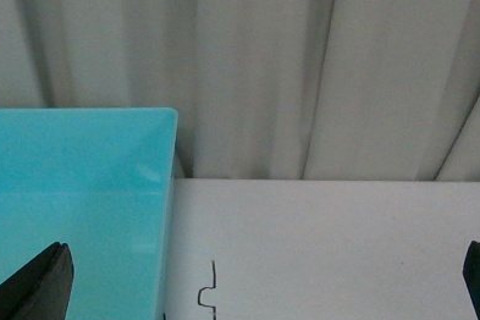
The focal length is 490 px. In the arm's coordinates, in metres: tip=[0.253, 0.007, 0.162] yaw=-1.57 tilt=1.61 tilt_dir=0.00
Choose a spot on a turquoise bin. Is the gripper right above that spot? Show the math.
Turquoise bin: pixel (9, 246)
Spot straight below the gripper: below the picture
Offset right in the picture ~ -0.201 m
Offset up in the picture ~ 0.288 m
Picture right, in the arm's axes = (cos(yaw), sin(yaw)) = (cos(-1.57), sin(-1.57)) = (0.001, -1.000)
Picture up, in the arm's axes = (-sin(yaw), cos(yaw)) = (1.000, 0.001)
Move = offset right * picture right + offset up * picture up = -0.201 * (0.001, -1.000) + 0.288 * (1.000, 0.001) = (0.288, 0.201) m
New position = tip + move = (0.253, 0.007) + (0.288, 0.201) = (0.541, 0.208) m
Length of the move = sqrt(0.288**2 + 0.201**2) = 0.351 m
Lined up (within 0.02 m)? 0.351 >= 0.02, so no
